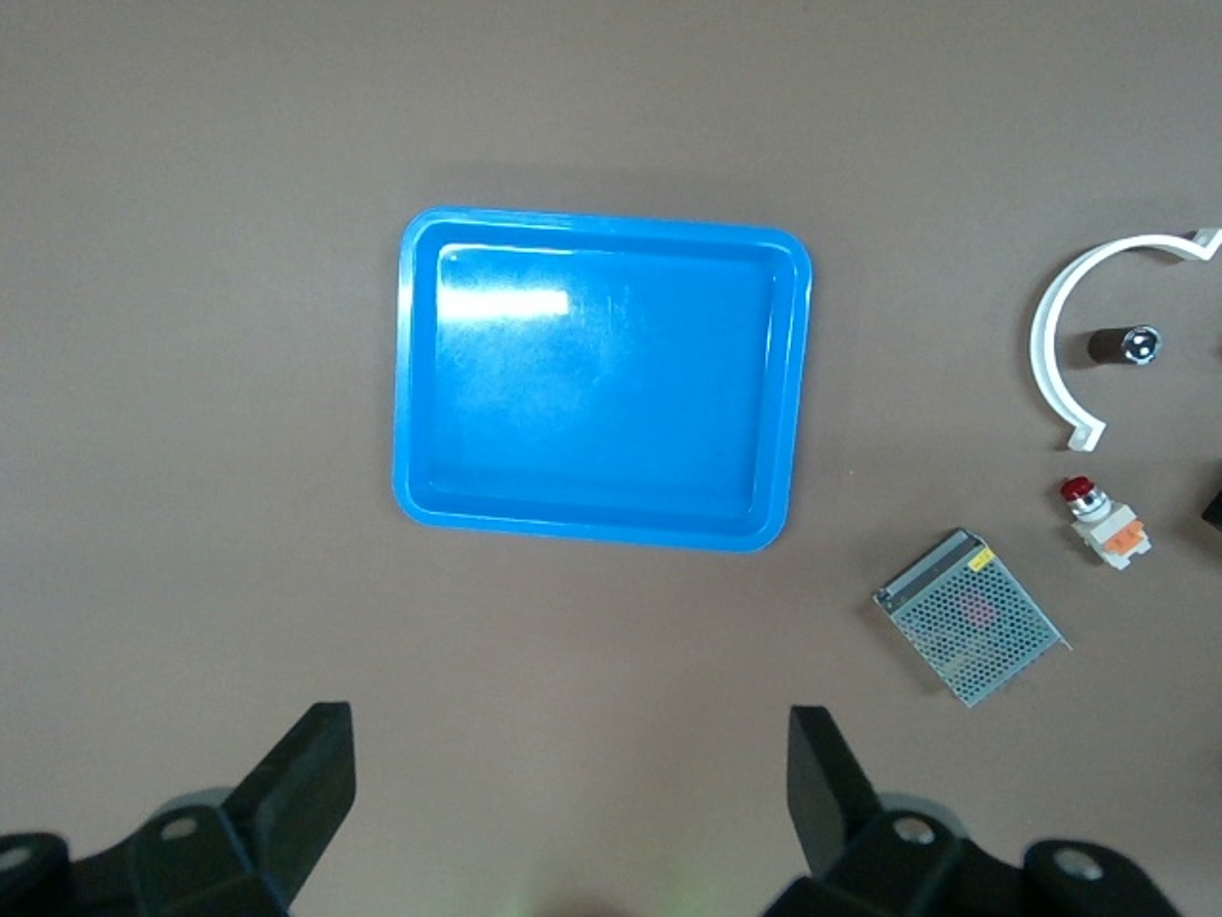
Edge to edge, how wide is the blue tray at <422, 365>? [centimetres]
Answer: around 33.5 cm
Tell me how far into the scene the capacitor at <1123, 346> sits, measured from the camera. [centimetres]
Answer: around 57.5 cm
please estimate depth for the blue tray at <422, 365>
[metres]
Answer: around 0.632 m
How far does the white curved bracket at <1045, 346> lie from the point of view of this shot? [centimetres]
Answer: around 59.8 cm
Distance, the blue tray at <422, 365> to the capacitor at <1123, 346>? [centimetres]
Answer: around 56.6 cm
